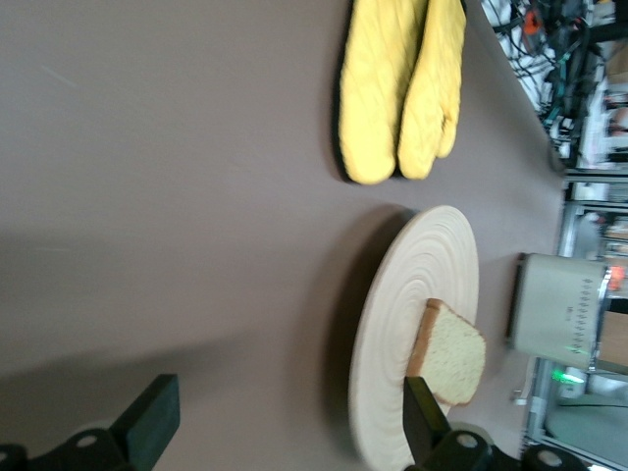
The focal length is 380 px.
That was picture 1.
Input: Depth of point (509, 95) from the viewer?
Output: 27.1 inches
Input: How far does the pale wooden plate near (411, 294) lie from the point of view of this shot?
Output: 15.6 inches
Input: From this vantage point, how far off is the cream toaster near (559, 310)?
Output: 33.1 inches
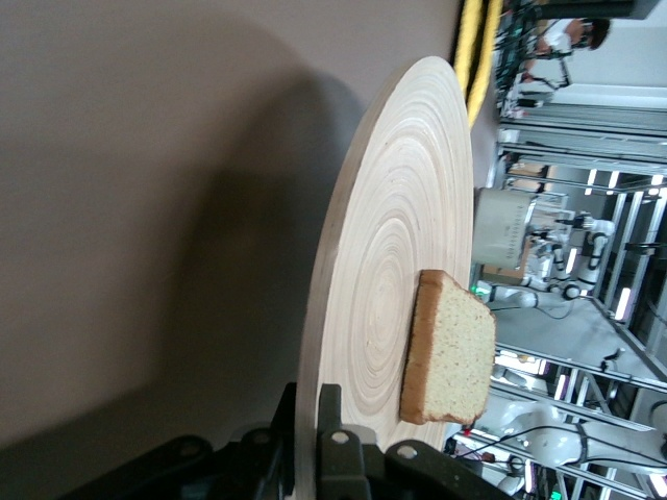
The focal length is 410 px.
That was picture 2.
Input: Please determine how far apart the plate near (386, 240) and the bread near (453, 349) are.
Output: 5.0 inches
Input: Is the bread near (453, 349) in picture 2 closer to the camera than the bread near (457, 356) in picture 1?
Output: Yep
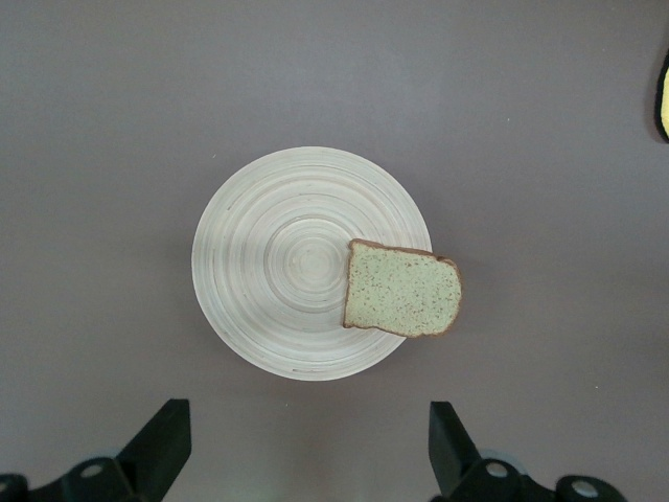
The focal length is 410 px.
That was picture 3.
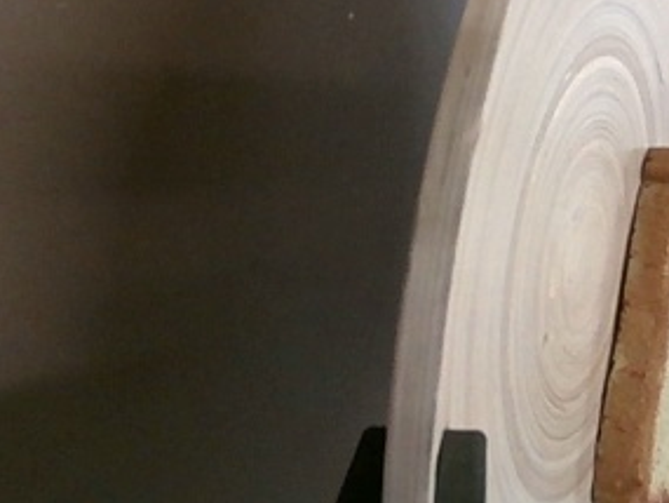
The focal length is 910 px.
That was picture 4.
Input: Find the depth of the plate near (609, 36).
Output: 8.4 inches
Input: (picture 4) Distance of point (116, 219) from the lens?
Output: 8.6 inches
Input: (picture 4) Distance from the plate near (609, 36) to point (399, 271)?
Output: 5.4 inches
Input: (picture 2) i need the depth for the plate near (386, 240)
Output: 9.0 inches
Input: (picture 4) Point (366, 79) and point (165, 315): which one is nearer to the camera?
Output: Point (165, 315)
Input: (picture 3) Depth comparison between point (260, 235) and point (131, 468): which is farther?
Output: Point (260, 235)
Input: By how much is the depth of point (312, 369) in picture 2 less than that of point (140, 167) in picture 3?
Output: 15.0 inches
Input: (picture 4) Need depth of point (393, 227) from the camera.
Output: 12.6 inches
